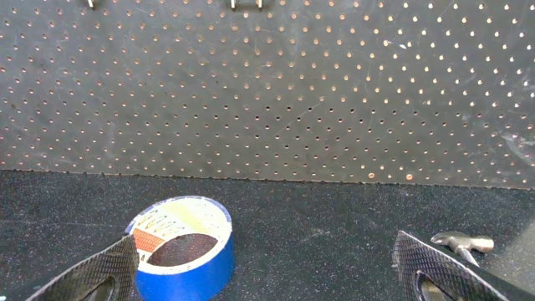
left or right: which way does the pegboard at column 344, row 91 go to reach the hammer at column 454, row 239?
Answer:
right
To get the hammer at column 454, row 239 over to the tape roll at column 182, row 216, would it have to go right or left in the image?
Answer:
left
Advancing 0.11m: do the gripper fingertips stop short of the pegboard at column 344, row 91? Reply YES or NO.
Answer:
YES
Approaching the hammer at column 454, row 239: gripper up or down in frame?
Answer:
down
